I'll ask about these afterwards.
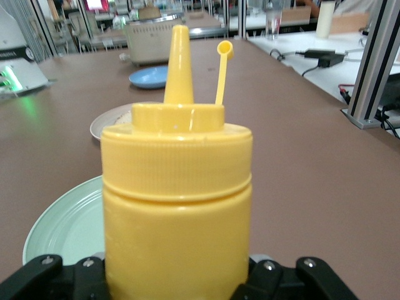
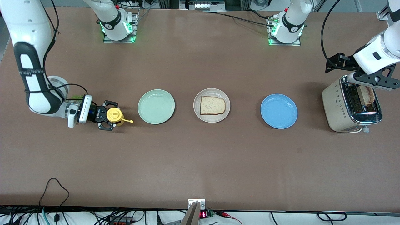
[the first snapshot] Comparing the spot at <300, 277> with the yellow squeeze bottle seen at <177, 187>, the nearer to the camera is the yellow squeeze bottle seen at <177, 187>.
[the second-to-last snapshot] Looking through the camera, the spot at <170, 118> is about eighty millimetres away.
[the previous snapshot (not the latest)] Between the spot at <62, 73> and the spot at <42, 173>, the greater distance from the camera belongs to the spot at <62, 73>.
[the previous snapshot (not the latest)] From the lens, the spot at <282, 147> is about four hundred fifty-eight millimetres away.
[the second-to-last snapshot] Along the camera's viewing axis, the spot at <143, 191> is seventy-seven millimetres out.
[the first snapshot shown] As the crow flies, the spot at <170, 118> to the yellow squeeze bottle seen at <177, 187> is twenty-three millimetres.
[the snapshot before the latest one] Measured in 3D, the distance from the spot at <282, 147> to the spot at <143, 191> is four hundred eighteen millimetres.
